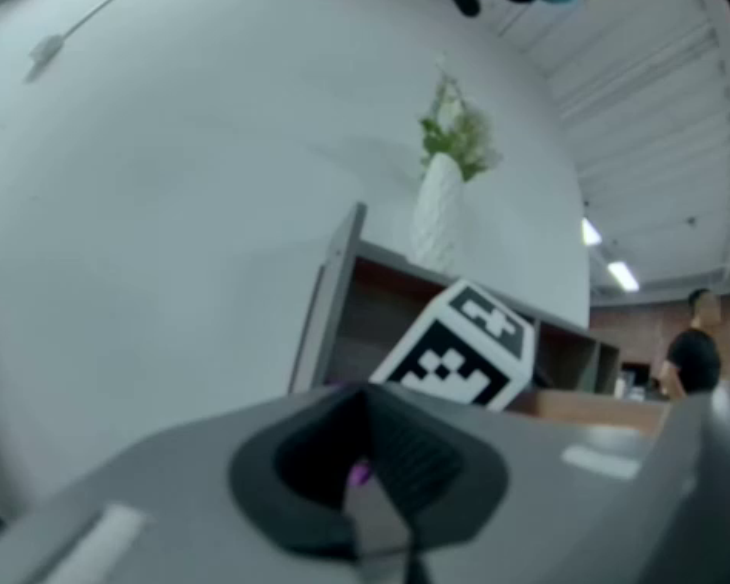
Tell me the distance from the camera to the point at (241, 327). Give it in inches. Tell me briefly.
Depth: 11.5 inches.
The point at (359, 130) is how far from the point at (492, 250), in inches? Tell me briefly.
~14.7 inches
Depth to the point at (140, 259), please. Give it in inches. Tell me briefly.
Roughly 9.6 inches from the viewpoint.
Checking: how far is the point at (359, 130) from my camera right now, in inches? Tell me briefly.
It's 14.8 inches away.
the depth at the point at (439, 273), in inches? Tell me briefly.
Roughly 9.8 inches from the viewpoint.
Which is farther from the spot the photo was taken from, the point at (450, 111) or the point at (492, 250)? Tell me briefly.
It would be the point at (492, 250).
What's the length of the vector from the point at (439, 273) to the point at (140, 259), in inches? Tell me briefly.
I'd say 15.6 inches.
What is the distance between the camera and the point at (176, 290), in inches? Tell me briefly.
10.4 inches, roughly.
